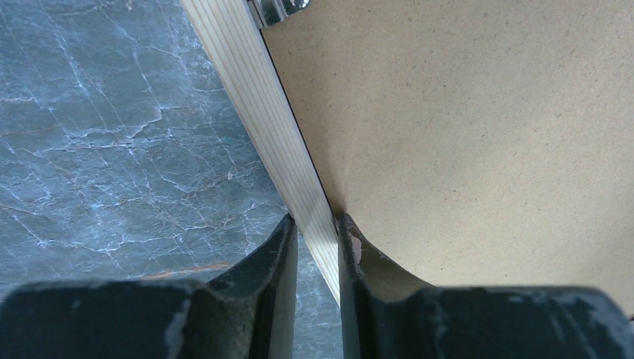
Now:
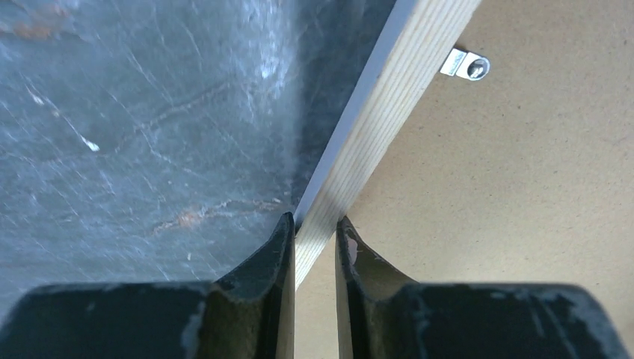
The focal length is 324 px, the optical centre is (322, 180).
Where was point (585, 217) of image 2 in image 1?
out of view
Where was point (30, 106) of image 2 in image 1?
out of view
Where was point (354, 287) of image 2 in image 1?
on the gripper
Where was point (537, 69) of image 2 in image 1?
out of view
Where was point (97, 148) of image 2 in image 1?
out of view
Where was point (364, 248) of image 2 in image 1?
on the gripper
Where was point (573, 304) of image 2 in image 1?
on the gripper
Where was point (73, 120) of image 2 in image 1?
out of view
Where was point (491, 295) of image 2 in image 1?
on the gripper
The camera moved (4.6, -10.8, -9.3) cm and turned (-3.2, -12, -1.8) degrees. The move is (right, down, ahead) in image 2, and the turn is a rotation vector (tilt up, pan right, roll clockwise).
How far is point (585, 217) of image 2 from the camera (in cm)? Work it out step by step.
In image 1: out of view, so can't triangulate
Depth: about 15.7 cm
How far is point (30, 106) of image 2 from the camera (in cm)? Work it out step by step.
In image 1: out of view, so can't triangulate
Depth: about 13.0 cm
